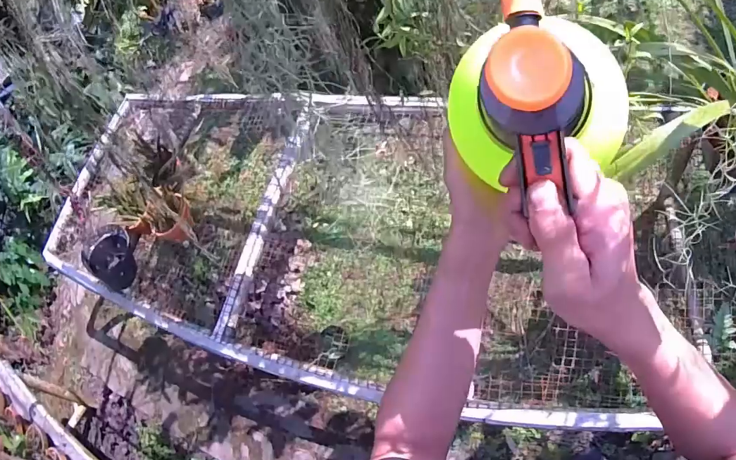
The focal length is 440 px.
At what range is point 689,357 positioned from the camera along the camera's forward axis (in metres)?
0.236

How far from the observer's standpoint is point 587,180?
0.198 meters

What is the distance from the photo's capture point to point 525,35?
0.137 m

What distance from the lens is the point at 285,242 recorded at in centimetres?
195.4

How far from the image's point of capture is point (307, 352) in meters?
1.672

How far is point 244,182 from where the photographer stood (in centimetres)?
226.7

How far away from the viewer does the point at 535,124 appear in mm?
192

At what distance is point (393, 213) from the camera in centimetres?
191.2

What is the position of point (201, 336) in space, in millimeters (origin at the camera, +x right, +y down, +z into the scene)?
(-497, 313, 1169)

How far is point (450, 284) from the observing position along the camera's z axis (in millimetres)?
395

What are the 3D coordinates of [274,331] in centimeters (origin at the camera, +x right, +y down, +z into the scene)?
(-41.1, 42.5, 177.7)
